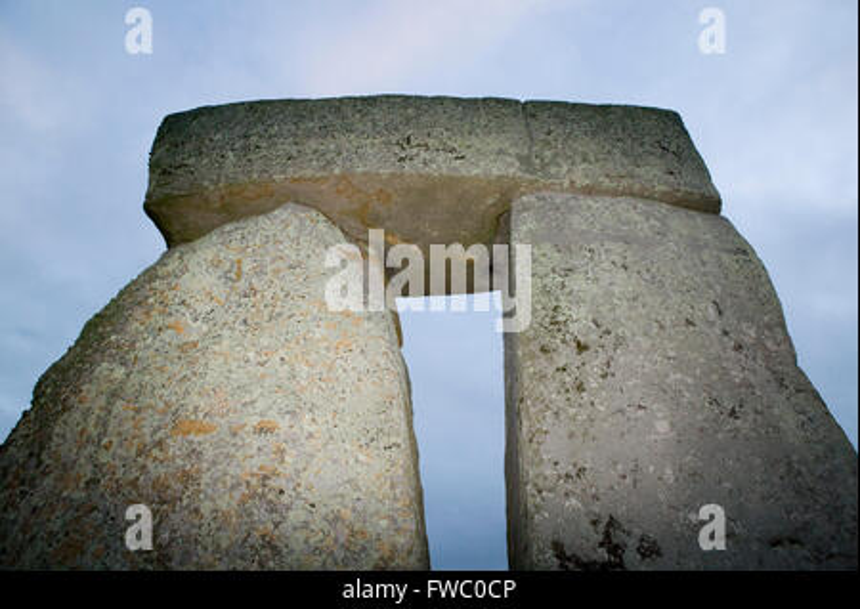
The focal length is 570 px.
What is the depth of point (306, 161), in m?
4.482
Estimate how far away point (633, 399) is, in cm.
347.6
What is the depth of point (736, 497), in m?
3.193
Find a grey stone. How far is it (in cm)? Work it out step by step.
Position in the image: (409, 165)
Edges: (151, 170), (696, 153)
Apparent size = √((696 - 151)² + (170 - 153)²) = 545 px
Physical size ≈ 440.0 cm
Distance = focal length × physical size / apparent size = 570 × 440.0 / 545 = 460.2 cm
